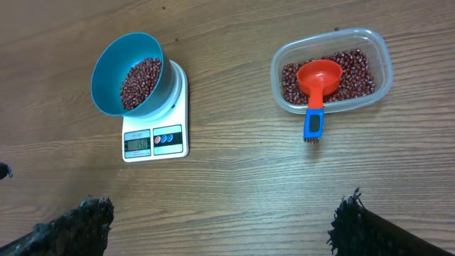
<question>How far from the tips of my gripper is the orange scoop @ <320, 74>? A rough figure will do.</question>
<answer>About 325 millimeters.</answer>
<question>fingers to the white scale @ <155, 131> how far
A rough figure will do.</question>
<answer>398 millimeters.</answer>
